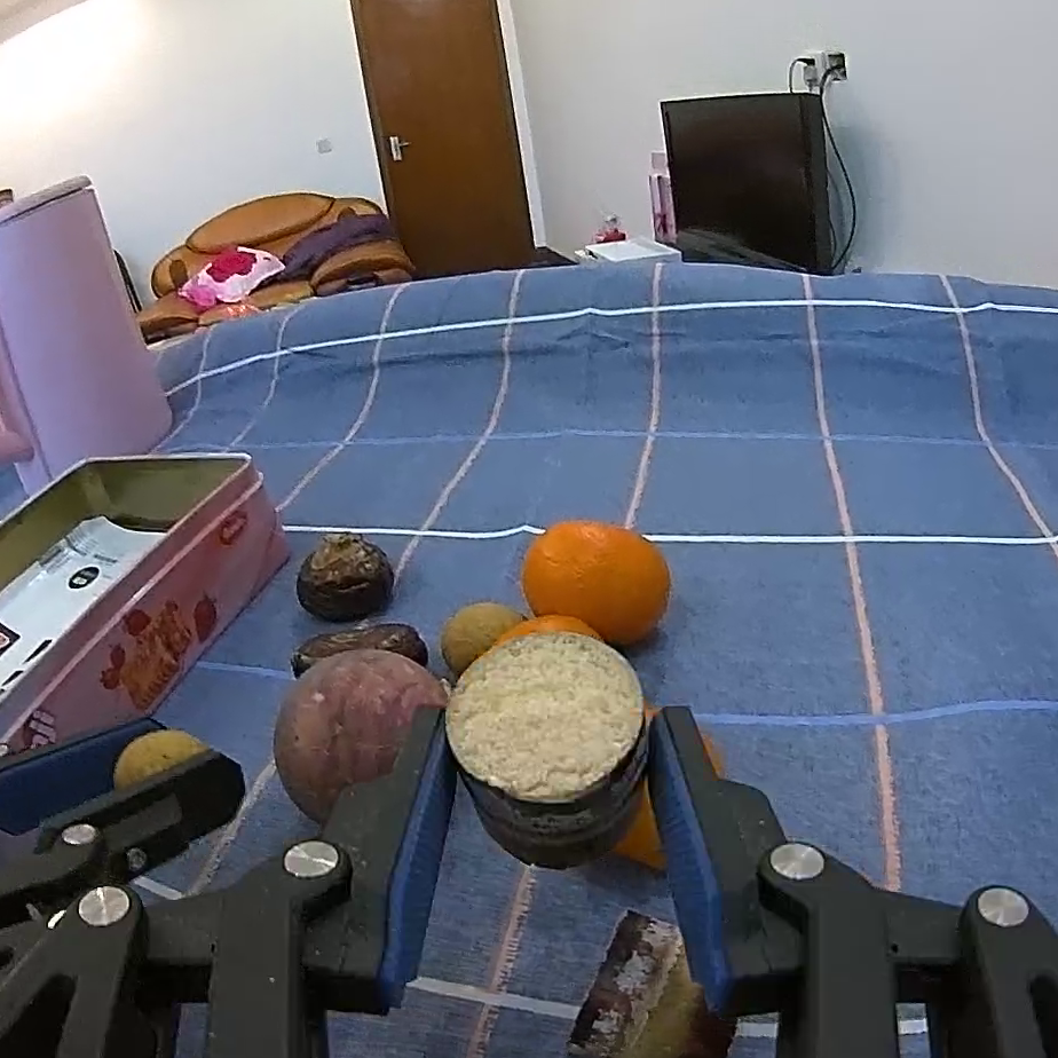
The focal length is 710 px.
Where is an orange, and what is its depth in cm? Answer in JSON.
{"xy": [598, 574], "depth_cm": 20.9}
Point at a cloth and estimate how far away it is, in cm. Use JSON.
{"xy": [980, 434], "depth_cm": 31.3}
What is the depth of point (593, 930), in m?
0.146
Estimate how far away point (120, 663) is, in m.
0.214
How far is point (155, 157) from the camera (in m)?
3.289
